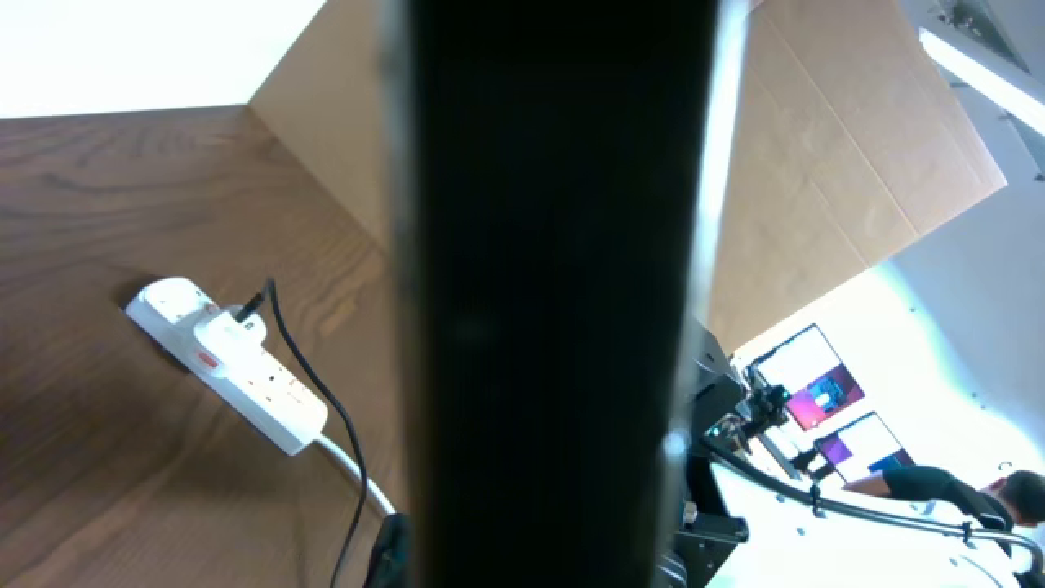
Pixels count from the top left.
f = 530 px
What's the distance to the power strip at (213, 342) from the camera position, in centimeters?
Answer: 46.2
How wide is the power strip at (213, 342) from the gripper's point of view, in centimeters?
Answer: 7.2
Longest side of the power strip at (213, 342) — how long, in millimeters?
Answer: 203
